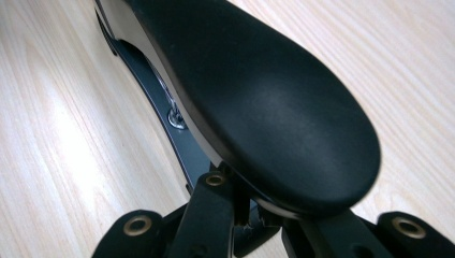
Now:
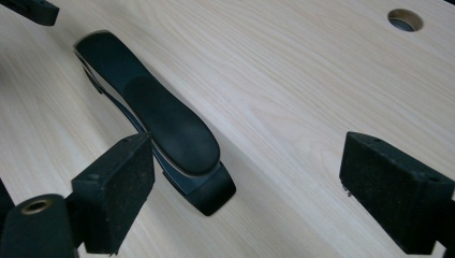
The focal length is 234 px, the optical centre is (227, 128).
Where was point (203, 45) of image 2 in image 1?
[258, 18]
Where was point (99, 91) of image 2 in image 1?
[113, 52]
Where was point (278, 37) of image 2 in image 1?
[355, 28]
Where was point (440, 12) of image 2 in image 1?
out of view
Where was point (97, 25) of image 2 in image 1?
out of view
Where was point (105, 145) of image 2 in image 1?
[113, 131]
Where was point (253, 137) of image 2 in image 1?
hidden
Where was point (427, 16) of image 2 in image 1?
out of view
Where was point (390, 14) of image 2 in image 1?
out of view
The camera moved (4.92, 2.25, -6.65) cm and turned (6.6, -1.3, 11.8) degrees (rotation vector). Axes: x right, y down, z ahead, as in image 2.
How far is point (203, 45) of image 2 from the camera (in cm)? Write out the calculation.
In image 1: (258, 18)
Lens distortion: small
Corrected for the turn = (258, 18) rotated by (-6.6, 1.3, -11.8) degrees = (242, 45)
Shift in x = 242 - 203 = 39 px
Pixels from centre = 242 - 227 = 15 px
Depth = (focal length · move right - pixels from centre · move ahead) / shift = (234 · 4.92 - 15 · (-6.65)) / 39 = (1151.28 - (-99.75)) / 39 = 1251.03 / 39 = 32.1 cm
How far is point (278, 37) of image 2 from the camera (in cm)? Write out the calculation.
In image 1: (355, 28)
Lens distortion: small
Corrected for the turn = (355, 28) rotated by (-6.6, 1.3, -11.8) degrees = (336, 34)
Shift in x = 336 - 278 = 58 px
Pixels from centre = 336 - 227 = 109 px
Depth = (focal length · move right - pixels from centre · move ahead) / shift = (234 · 4.92 - 109 · (-6.65)) / 58 = (1151.28 - (-724.85)) / 58 = 1876.13 / 58 = 32.3 cm
